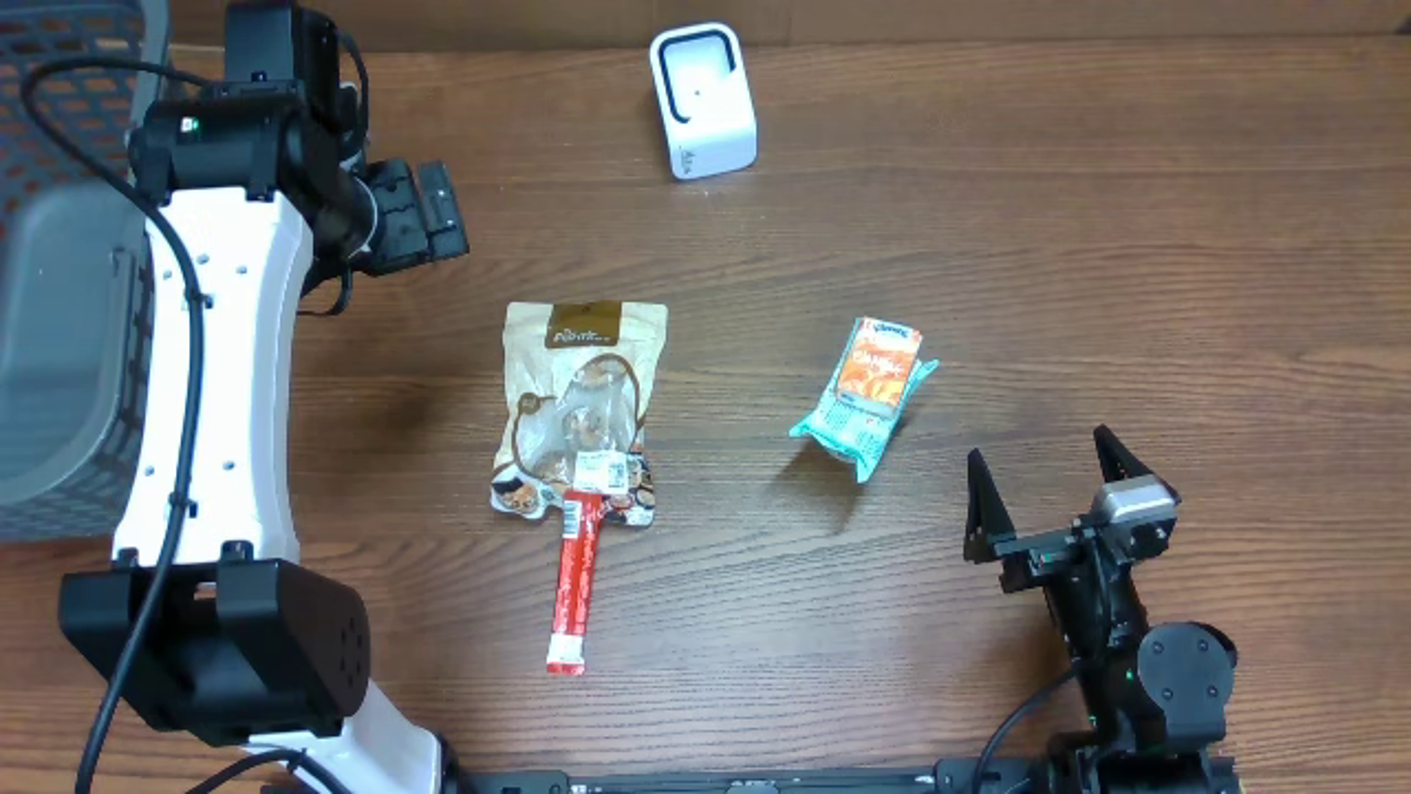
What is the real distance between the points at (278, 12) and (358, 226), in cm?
12.8
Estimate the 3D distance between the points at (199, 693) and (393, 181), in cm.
34.8
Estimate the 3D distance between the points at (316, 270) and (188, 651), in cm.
28.5
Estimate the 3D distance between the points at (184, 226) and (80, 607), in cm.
17.5
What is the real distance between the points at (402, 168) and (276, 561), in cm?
33.5
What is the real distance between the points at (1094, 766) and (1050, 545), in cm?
14.2
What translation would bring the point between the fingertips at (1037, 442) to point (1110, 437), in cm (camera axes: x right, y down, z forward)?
4.9, -0.4, -1.2
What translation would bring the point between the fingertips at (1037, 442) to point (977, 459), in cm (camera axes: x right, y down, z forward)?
-4.8, 1.2, -1.4
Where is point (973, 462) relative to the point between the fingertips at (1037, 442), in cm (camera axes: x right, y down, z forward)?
-5.0, 1.4, -0.9
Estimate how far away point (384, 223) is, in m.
0.663
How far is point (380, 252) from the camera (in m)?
0.664
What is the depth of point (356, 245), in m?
0.635
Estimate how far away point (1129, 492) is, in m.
0.749
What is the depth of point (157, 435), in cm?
43.7
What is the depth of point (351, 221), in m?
0.608
